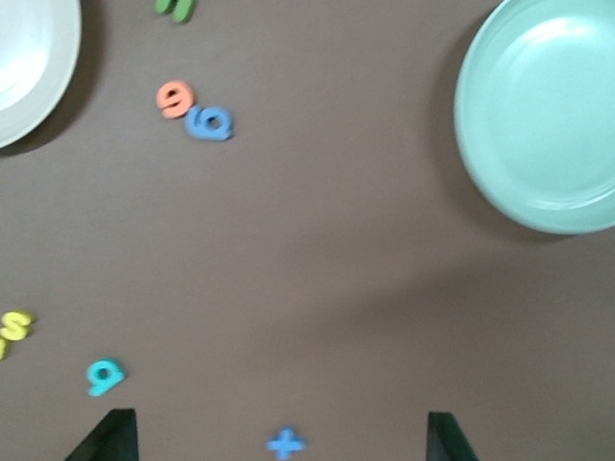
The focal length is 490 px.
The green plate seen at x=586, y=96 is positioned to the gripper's right.
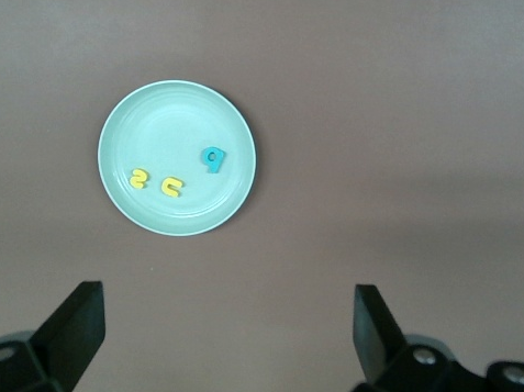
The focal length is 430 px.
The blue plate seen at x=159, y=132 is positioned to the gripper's left.
